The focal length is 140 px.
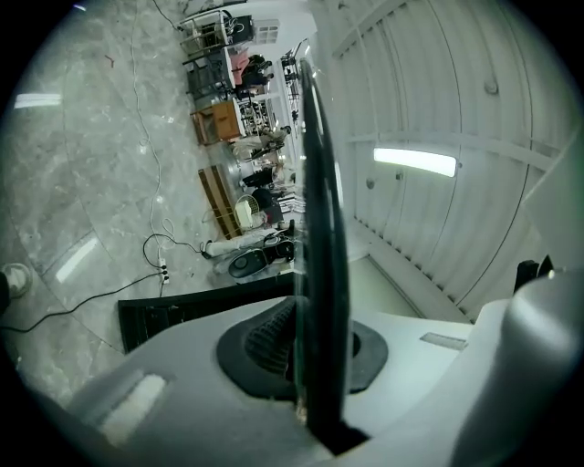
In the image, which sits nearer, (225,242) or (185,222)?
(185,222)

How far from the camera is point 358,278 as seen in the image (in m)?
2.172

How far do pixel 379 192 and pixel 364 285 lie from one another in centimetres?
165.6

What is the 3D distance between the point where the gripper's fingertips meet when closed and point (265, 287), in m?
0.366

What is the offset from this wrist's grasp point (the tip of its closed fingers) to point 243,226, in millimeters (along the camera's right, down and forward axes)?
(-717, -107, 1757)

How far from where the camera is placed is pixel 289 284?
1.447ft

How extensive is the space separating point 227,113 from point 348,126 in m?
2.192

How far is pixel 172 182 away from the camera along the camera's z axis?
1106mm

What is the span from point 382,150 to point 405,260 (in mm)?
1757

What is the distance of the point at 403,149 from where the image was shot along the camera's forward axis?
1156 mm

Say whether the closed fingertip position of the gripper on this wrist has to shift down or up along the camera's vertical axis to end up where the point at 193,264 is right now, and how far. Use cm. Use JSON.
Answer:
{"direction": "down", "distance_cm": 29.7}

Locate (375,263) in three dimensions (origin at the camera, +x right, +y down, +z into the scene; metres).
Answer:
(1.557, 0.623, 2.349)

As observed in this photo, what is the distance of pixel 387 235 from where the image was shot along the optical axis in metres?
2.297

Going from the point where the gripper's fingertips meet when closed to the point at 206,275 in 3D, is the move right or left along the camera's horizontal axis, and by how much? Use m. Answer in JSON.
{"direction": "left", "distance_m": 1.012}

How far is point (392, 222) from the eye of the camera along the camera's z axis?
6.788ft

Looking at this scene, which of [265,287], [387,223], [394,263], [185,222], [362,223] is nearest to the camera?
[265,287]

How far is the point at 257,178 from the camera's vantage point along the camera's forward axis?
315.7cm

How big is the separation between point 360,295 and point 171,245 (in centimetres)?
248.9

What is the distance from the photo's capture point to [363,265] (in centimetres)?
236.5

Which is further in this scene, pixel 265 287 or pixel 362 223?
pixel 362 223

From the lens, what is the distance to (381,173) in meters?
1.981

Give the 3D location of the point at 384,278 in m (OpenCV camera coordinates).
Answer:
(1.567, 0.832, 2.040)

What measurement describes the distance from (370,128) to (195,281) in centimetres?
323.8

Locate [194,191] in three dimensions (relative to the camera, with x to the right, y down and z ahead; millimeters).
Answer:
(-1286, -514, 1529)

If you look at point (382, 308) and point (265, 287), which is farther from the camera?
point (382, 308)

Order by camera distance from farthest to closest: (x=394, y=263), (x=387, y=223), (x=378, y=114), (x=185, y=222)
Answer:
(x=387, y=223) → (x=394, y=263) → (x=378, y=114) → (x=185, y=222)

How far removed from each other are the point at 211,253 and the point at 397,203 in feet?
9.020
